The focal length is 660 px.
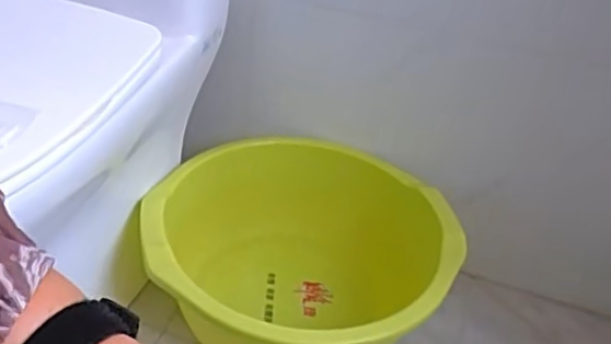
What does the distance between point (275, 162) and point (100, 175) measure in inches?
12.79

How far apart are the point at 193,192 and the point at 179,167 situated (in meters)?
0.13

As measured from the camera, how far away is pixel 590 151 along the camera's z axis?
1.12 meters

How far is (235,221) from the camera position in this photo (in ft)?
3.41

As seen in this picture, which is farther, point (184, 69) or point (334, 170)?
point (334, 170)

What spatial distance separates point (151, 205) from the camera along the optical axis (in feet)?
2.90

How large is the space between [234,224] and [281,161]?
0.12 metres

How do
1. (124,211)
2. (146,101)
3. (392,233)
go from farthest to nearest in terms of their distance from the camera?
(392,233)
(124,211)
(146,101)

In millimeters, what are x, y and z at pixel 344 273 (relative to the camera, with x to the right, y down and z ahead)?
(58, 156, 1026)

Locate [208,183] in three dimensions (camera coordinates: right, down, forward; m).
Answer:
(-0.154, 0.018, 1.040)

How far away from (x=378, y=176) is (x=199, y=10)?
36.7 centimetres

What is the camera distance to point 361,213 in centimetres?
102.8

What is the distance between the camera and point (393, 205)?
1016 millimetres

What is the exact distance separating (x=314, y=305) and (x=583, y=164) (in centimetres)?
50.0

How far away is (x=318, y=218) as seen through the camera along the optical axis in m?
1.04

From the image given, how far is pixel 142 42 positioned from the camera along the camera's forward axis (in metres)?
0.73

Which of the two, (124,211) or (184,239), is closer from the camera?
(124,211)

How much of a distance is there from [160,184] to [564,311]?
677 mm

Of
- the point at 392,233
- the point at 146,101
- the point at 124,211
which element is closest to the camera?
the point at 146,101

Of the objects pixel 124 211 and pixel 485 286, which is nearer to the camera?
pixel 124 211

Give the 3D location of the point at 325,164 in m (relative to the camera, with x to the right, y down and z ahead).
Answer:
(0.030, -0.011, 1.034)

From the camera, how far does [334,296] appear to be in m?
1.02

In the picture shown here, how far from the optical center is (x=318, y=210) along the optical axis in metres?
1.04
